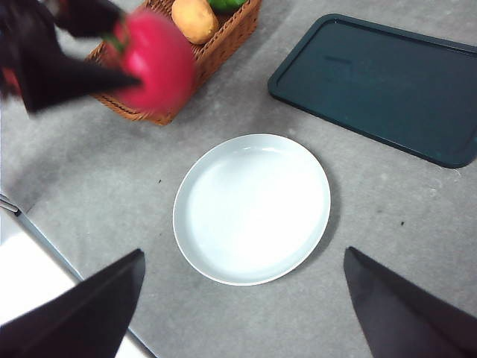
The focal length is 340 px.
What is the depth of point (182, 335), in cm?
35.2
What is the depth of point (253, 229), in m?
0.38
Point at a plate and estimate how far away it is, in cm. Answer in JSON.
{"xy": [252, 209], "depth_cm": 39.3}
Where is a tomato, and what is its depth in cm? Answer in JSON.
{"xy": [153, 60], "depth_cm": 25.3}
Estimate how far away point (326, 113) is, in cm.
41.9
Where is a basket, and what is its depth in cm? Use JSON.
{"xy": [217, 37], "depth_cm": 46.6}
